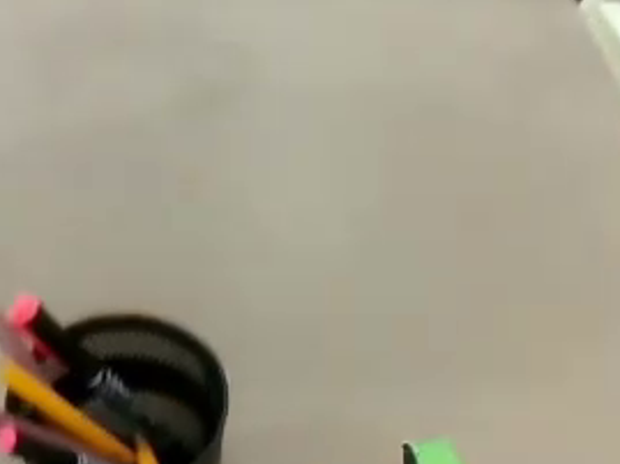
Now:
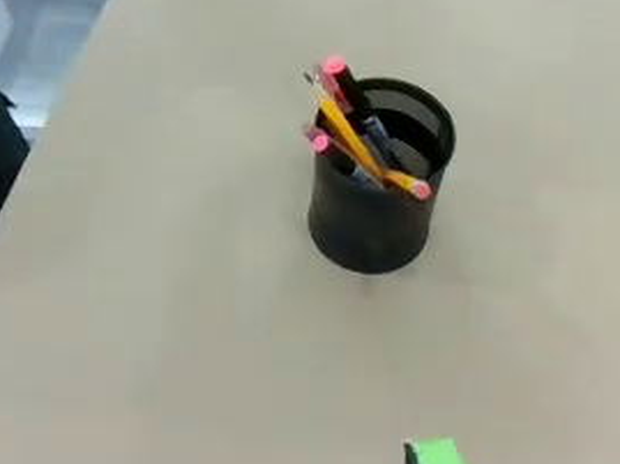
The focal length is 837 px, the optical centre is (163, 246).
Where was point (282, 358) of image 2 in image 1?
out of view
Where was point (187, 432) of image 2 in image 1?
out of view
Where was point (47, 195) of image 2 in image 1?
out of view
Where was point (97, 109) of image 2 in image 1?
out of view
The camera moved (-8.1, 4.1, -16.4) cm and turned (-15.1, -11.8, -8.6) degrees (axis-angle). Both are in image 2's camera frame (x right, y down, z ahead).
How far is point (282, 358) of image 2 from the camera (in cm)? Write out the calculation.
In image 1: out of view, so can't triangulate
Depth by eye ≈ 51.6 cm
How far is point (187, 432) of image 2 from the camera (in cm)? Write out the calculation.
In image 1: out of view, so can't triangulate
Depth by eye ≈ 50.0 cm
